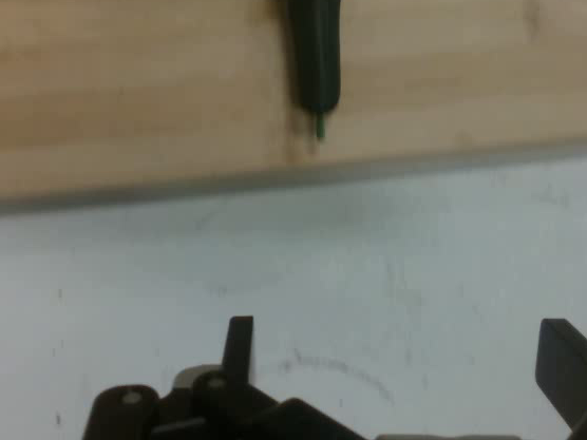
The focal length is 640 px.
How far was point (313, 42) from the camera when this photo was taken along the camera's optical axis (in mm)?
276

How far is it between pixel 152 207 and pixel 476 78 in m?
0.165

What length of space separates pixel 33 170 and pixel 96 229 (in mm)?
40

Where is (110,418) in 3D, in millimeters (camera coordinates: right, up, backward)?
(-32, -35, -113)

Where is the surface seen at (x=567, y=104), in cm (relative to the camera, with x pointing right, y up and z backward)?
(12.6, 5.3, -29.8)

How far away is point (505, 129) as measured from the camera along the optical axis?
0.301m

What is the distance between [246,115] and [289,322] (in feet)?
0.327

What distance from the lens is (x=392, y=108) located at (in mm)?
298

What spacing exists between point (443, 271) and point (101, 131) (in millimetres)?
174

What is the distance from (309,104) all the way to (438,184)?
76 mm

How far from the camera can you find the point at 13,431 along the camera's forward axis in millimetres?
297

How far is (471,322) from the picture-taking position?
30.0cm

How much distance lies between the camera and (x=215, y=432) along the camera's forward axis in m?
0.122

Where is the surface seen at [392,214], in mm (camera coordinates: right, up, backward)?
(48, 3, -310)

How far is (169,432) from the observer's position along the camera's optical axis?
11.5cm

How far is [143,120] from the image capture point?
29.7 cm

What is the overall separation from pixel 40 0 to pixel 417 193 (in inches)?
7.66

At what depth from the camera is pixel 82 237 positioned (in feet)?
1.020
